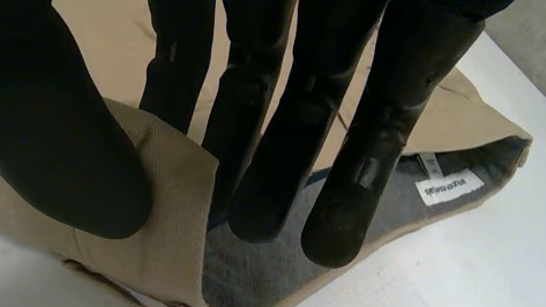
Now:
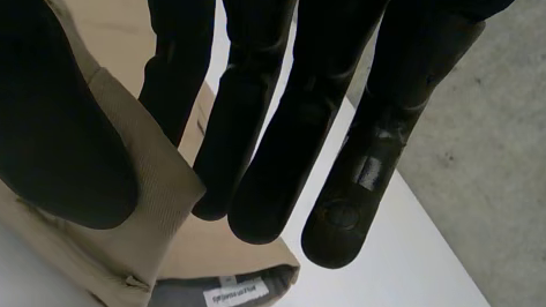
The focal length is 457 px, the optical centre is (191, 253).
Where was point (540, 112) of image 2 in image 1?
out of view
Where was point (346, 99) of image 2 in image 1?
hidden
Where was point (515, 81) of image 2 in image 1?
out of view
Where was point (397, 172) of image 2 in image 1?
[544, 98]
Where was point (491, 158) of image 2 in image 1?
out of view
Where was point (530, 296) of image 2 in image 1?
out of view
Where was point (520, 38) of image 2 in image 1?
out of view
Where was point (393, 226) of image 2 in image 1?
out of view
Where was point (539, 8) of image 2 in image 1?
out of view
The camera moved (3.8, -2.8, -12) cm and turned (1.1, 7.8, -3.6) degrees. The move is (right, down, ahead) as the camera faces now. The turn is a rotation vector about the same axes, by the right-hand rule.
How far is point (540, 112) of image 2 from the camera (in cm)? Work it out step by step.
Same point in image 1: out of view, so can't triangulate
Estimated depth ≈ 63.7 cm
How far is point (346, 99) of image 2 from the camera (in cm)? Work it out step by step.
Same point in image 1: hidden, so can't triangulate
Estimated depth ≈ 80.1 cm
